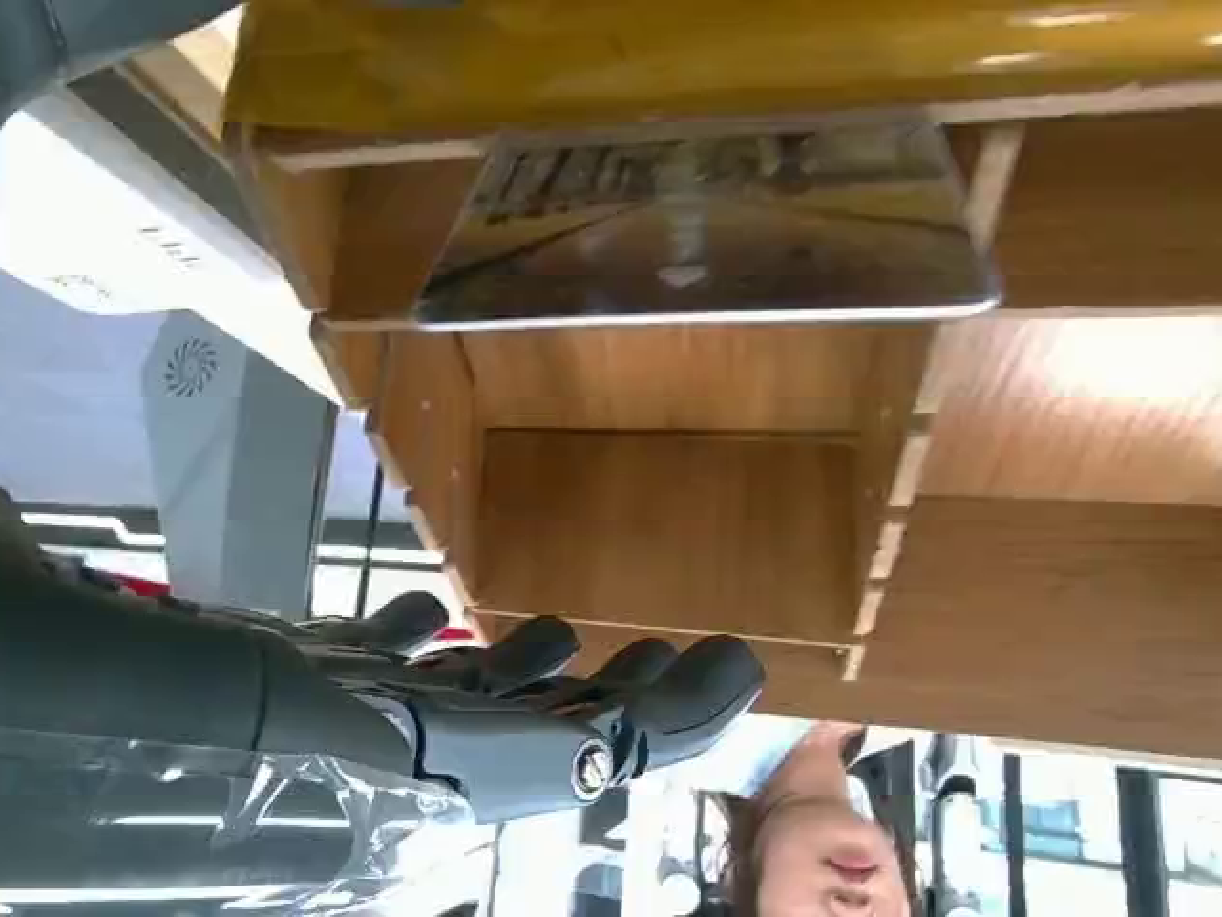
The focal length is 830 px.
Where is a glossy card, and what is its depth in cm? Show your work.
Position in the image: (694, 220)
Edges: (453, 227), (964, 214)
Apparent size = √((964 − 453)² + (227 − 214)²) = 511 px
Real size ≈ 5.4 cm
Depth = focal length × real size / apparent size = 830 × 5.4 / 511 = 8.8 cm
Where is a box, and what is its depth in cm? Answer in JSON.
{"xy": [694, 505], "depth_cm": 21.0}
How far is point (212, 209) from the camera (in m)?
0.225
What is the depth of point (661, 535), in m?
0.210
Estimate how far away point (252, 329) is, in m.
0.363
